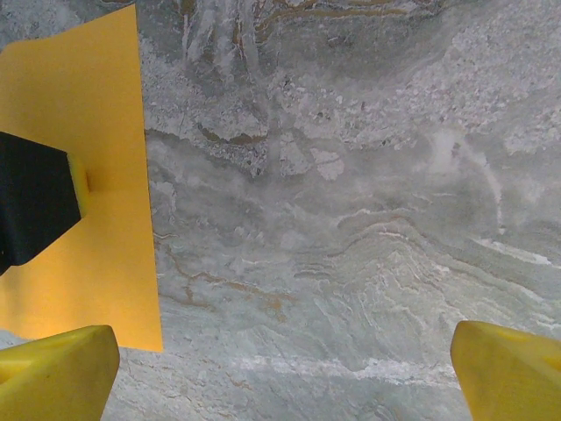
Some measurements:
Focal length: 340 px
What distance is point column 326, row 261 from the camera at?
Approximately 15.3 centimeters.
How much distance separates the camera from point column 172, row 79?
That's 18.1 centimeters.
What's the depth to point column 366, row 225?
It's roughly 14.5 centimeters from the lens.
Tell me the distance between the camera and point column 80, row 291.
22.1 centimeters.
Please determine how far apart point column 206, row 43 and point column 366, row 225 are.
~12.0 centimeters
Give me the direct distance from point column 326, row 261 to point column 172, row 79.
12.5 centimeters or so.
Compute the norm of the vector from point column 329, row 330 to point column 80, row 291.
It's about 16.7 centimeters.
